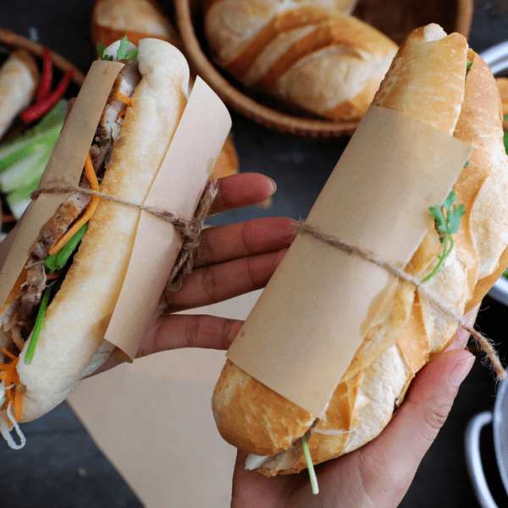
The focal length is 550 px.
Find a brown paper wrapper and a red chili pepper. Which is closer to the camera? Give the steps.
Brown paper wrapper: at (339, 279), depth ≈ 24.3 cm
Red chili pepper: at (46, 100), depth ≈ 43.9 cm
Depths: 24.3 < 43.9
Closer: brown paper wrapper
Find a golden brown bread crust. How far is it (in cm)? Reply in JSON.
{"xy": [108, 235], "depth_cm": 28.4}
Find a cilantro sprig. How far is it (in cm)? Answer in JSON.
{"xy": [446, 227], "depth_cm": 24.0}
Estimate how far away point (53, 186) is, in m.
0.285
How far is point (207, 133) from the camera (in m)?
0.313
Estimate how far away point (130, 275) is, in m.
0.285
